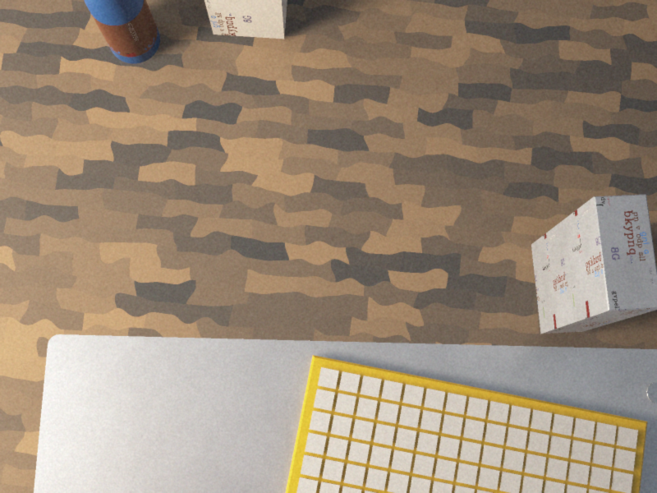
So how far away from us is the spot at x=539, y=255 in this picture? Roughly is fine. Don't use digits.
Seven hundred eighteen millimetres
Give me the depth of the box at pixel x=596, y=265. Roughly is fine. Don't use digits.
Five hundred eighty millimetres
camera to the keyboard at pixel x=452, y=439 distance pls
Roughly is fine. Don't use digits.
Six hundred ninety-one millimetres
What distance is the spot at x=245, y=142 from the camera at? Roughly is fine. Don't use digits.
Seven hundred sixty millimetres
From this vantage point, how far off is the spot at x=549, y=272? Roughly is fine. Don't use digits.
Six hundred ninety-two millimetres
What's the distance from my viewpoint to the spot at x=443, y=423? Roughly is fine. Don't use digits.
Six hundred ninety-three millimetres
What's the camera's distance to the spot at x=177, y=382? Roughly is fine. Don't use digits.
Seven hundred thirteen millimetres
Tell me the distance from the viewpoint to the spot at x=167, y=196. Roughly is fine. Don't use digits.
Seven hundred forty-seven millimetres
